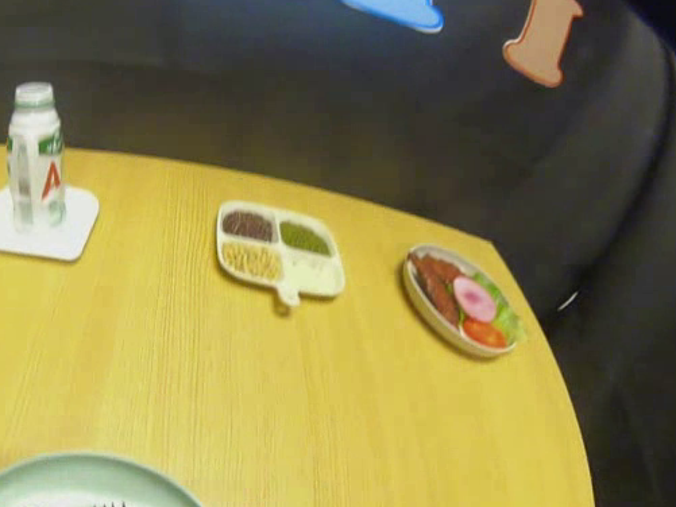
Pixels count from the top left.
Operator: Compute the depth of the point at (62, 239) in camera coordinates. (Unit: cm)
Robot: The point at (62, 239) sits about 41.9 centimeters away.
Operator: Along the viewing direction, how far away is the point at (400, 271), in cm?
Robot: Depth: 67.2 centimeters.
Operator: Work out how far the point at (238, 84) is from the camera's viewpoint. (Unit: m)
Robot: 0.564 meters, roughly.
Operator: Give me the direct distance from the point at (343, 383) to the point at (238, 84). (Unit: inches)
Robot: It comes to 18.2 inches.
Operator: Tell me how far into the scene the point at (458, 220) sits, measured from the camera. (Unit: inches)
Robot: Approximately 33.5 inches.
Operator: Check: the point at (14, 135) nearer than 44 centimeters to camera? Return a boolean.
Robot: True
